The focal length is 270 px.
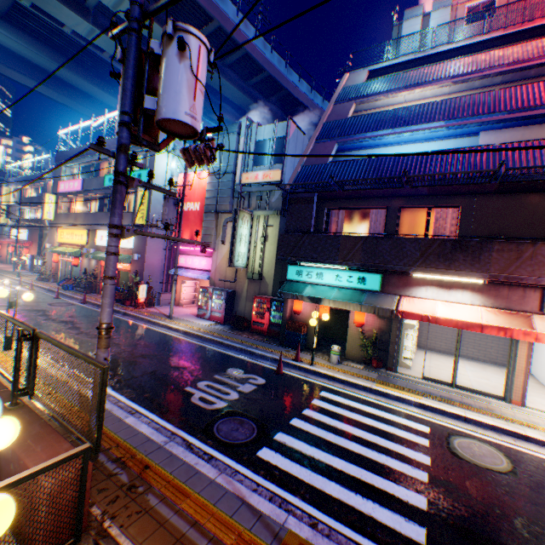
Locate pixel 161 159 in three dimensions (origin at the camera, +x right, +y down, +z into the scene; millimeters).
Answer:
(-8022, -8145, 19672)

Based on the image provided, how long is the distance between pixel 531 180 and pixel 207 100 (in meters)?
35.5

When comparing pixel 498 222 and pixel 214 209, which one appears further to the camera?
pixel 214 209

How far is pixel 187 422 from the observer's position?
6.66 meters

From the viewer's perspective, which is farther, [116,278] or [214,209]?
[214,209]

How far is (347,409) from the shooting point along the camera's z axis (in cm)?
822

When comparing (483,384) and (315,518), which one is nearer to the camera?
(315,518)

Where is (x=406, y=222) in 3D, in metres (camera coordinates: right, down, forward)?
(5.68, -2.11, 11.54)

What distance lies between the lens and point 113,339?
12.3 meters

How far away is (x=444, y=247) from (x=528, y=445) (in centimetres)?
593

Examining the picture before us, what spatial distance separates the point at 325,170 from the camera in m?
12.4

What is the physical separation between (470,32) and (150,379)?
918 inches

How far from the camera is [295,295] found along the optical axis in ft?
40.9

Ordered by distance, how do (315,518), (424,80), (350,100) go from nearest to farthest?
1. (315,518)
2. (424,80)
3. (350,100)

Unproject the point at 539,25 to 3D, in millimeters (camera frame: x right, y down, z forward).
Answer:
(12659, -11690, 12922)

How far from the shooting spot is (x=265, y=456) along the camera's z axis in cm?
577

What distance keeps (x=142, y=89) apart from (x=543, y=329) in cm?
1244

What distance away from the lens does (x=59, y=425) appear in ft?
18.8

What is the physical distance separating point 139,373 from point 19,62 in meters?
46.6

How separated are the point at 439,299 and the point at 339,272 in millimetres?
3954

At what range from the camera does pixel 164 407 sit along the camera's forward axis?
7227 mm

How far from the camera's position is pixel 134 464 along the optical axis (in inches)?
193

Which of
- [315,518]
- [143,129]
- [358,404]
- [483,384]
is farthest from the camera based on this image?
[483,384]
